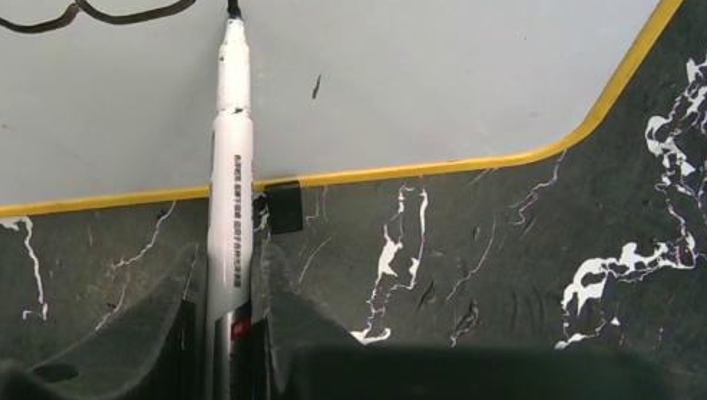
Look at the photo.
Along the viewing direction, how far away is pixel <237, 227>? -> 13.5 centimetres
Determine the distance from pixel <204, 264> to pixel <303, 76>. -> 7.8 centimetres
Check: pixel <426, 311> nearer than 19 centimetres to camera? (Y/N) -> N
